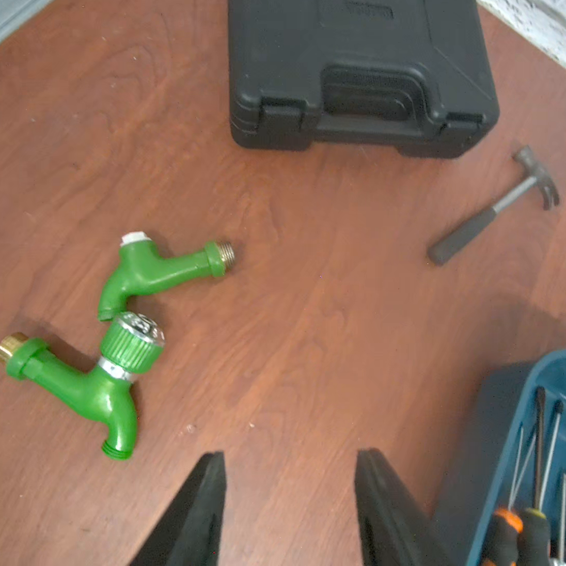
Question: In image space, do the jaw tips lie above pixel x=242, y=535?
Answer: Yes

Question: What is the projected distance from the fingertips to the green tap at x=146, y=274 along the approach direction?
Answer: 163mm

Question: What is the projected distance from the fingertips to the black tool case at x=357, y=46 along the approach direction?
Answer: 270mm

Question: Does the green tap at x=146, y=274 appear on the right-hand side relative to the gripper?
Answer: No

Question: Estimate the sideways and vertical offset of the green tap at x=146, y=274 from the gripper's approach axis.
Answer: Left 110mm; down 38mm

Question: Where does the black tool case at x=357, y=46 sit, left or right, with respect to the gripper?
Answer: Right

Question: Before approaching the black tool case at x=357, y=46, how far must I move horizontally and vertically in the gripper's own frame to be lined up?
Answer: Right 52mm; up 106mm

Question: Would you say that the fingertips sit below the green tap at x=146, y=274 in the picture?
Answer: Yes

